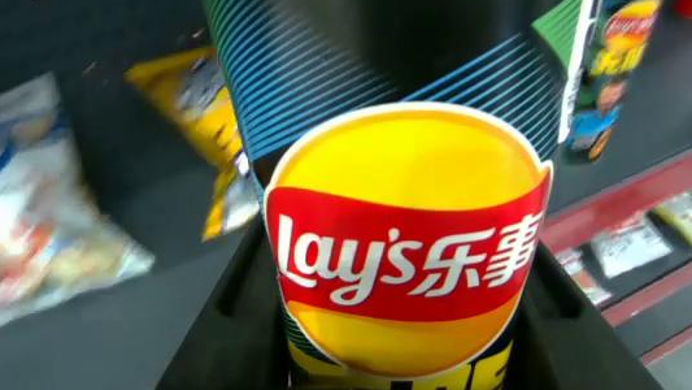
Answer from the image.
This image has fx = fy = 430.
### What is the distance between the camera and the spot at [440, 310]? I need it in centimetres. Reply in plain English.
Roughly 6.3 cm.

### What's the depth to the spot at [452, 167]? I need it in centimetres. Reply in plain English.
I'd estimate 5.5 cm.

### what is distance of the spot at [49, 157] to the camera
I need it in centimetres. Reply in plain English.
43.7 cm, roughly.

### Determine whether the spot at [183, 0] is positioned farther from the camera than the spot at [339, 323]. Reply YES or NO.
YES

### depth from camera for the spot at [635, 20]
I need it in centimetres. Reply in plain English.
Somewhere near 35.2 cm.

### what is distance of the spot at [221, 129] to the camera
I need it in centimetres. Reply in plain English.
I'd say 42.6 cm.

